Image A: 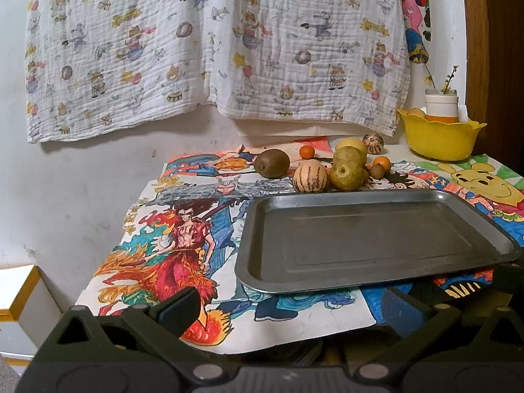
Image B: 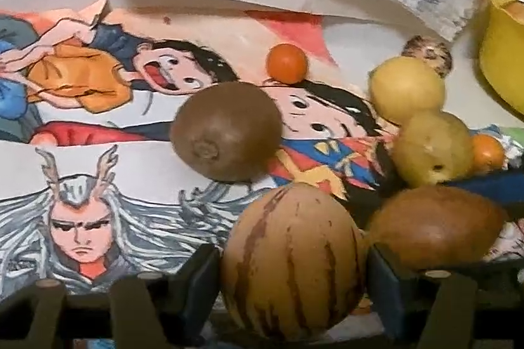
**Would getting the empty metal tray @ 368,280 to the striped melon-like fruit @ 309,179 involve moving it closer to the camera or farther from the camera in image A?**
Farther

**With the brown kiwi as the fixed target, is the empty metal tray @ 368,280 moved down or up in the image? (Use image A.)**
Up

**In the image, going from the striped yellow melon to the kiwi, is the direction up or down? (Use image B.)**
Up

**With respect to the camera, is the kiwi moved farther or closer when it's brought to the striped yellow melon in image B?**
Closer

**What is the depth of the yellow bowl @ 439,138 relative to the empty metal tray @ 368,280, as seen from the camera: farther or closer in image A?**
Farther

